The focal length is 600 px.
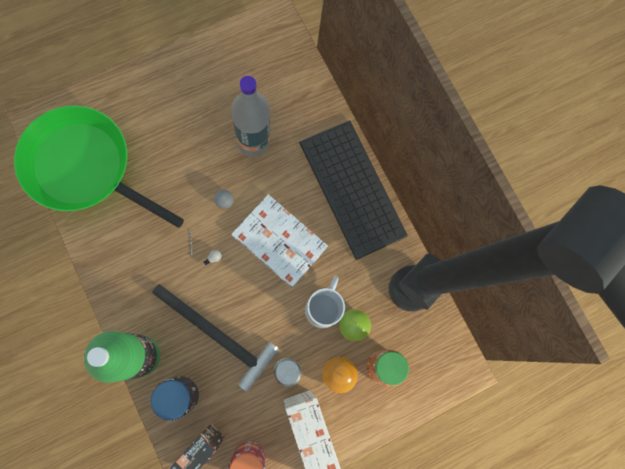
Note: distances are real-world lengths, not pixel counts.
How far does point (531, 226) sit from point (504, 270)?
15.62 inches

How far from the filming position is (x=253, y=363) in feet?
4.101

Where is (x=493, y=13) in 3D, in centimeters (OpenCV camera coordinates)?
(74.8, -91.3, 246.2)

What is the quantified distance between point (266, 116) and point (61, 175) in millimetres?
497

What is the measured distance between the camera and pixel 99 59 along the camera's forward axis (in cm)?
231.3

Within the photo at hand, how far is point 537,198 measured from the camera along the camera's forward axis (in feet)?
7.599

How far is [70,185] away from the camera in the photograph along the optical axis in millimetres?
1321

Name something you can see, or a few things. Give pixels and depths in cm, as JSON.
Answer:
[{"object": "jar", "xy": [387, 367], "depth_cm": 118.1}, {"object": "pan", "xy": [76, 162], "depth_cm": 133.2}, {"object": "hammer", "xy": [221, 338], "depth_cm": 125.6}, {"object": "bulb", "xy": [212, 257], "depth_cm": 128.9}]

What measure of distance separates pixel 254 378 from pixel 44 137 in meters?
0.711

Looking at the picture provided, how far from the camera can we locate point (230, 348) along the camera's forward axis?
125.4 centimetres

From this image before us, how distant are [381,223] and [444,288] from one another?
34.3 centimetres

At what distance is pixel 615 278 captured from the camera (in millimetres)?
603

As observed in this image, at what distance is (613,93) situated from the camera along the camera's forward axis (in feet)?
7.958

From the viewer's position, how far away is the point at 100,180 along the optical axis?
1.327 metres

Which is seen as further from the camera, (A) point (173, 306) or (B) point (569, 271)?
(A) point (173, 306)

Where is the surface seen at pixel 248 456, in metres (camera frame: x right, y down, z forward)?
(-0.119, 0.411, 1.100)

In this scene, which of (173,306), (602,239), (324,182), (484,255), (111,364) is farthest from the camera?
(324,182)

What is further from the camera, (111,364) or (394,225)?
(394,225)
